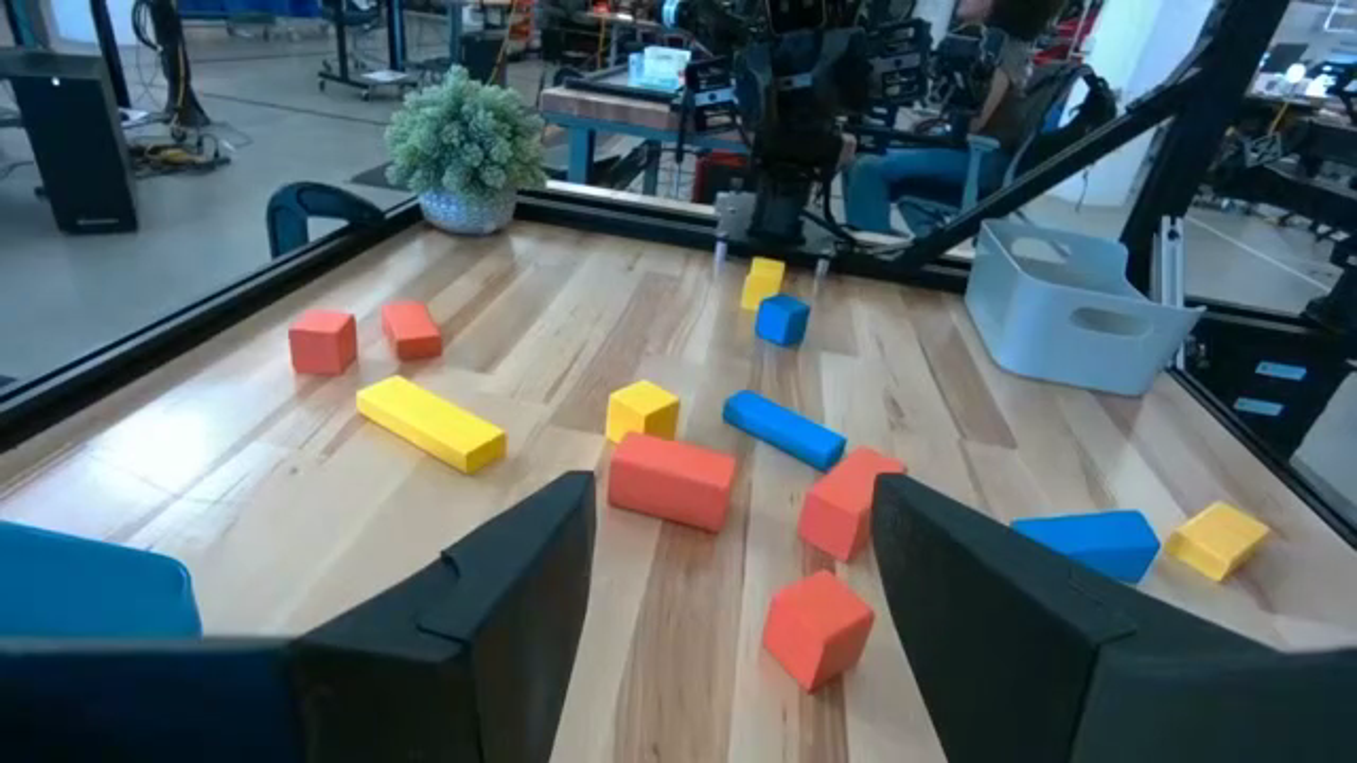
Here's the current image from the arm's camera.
Check whether the width of the red-orange block at 817,626 is under 100 mm.
Answer: yes
In this picture, how far from the camera is the small yellow block at 1213,543, in mm?
Answer: 372 mm
How far do you reckon the red-orange block at 817,626 is from the blue block at 751,414, in mm?
Answer: 183 mm
